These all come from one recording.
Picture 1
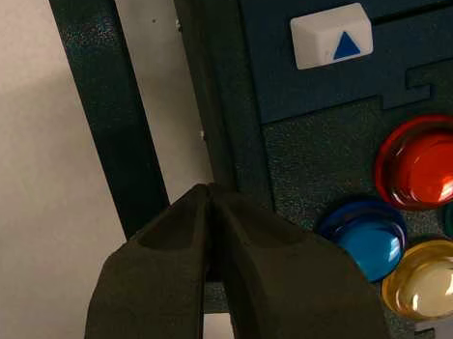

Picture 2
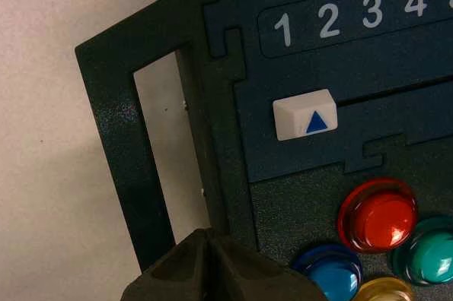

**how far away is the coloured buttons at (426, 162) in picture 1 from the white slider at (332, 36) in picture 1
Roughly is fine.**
5 centimetres

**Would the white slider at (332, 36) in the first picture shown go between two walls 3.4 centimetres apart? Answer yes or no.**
Yes

